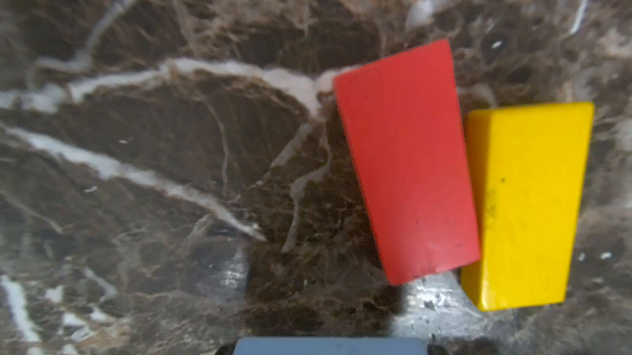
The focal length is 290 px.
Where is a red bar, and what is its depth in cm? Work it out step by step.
Pixel: (399, 109)
Endpoints: (359, 179), (465, 149)
Size in the image = sqrt((465 - 359)**2 + (179 - 149)**2) = 110 px
Physical size ~ 2.9 cm
Depth = focal length * physical size / size in the image = 290 * 2.9 / 110 = 7.6 cm
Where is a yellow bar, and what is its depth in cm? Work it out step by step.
Pixel: (527, 144)
Endpoints: (524, 306), (529, 105)
Size in the image = sqrt((529 - 524)**2 + (306 - 105)**2) = 201 px
Physical size ~ 5.9 cm
Depth = focal length * physical size / size in the image = 290 * 5.9 / 201 = 8.5 cm
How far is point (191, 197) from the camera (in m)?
0.093
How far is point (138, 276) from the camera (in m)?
0.101
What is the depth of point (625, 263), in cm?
10.6
